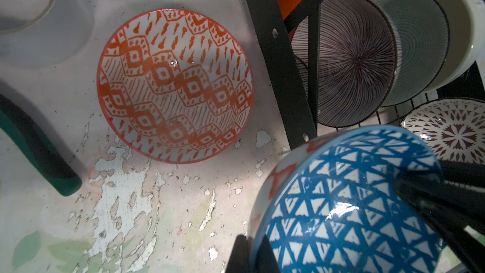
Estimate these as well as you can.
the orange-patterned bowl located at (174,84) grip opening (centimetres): 11.7
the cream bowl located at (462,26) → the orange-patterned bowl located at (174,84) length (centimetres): 28.4
